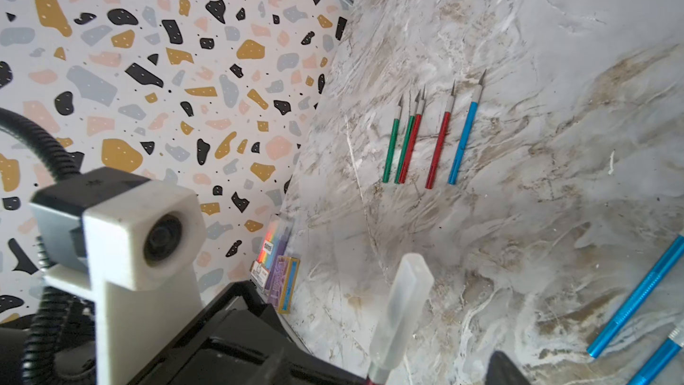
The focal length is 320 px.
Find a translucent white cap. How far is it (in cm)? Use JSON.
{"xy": [414, 280], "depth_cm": 9.7}
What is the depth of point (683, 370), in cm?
19.0
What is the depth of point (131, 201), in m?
0.12
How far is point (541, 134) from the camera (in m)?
0.30
